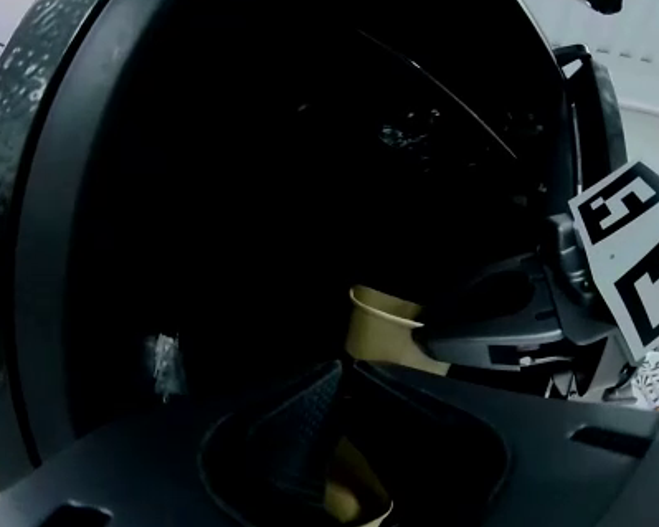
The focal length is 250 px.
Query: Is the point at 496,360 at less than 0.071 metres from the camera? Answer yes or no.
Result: no
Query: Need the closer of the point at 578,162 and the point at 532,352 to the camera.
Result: The point at 532,352 is nearer.
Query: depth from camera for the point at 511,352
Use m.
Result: It's about 0.129 metres away.
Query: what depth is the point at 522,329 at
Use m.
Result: 0.120 metres.
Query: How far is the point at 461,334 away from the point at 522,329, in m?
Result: Roughly 0.037 metres.
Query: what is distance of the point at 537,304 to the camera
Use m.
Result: About 0.125 metres from the camera.
